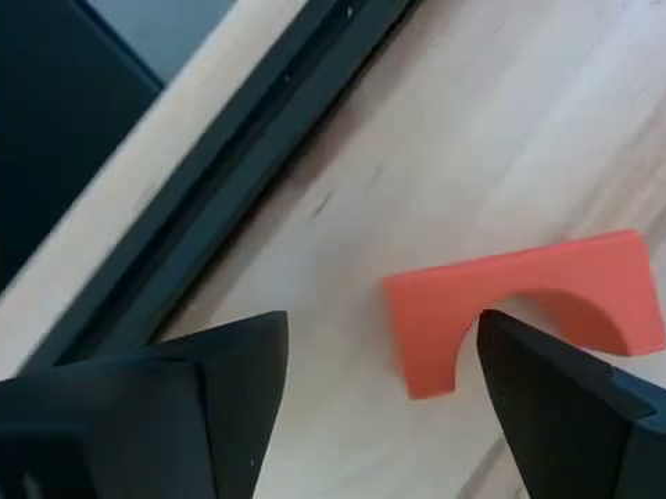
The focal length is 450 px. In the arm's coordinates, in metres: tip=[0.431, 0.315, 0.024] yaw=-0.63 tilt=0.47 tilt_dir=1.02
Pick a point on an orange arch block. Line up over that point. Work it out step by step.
Orange arch block: pixel (583, 277)
Spot straight below the gripper: (384, 331)
Error right in the image ≈ 0.043 m
Error up in the image ≈ 0.012 m
Image right, in the arm's axes = (cos(yaw), sin(yaw)) = (cos(-0.63), sin(-0.63)) = (0.808, -0.589)
Image up, in the arm's axes = (-sin(yaw), cos(yaw)) = (0.589, 0.808)
Move = error right · image right + error up · image up = 0.043 · (0.808, -0.589) + 0.012 · (0.589, 0.808) = (0.042, -0.016) m
Target = tip + move = (0.431, 0.315) + (0.042, -0.016) = (0.473, 0.299) m
Length of the move = √(0.042² + (-0.016)²) = 0.045 m
Lined up already (within 0.02 m)? 0.045 ≥ 0.02, so no
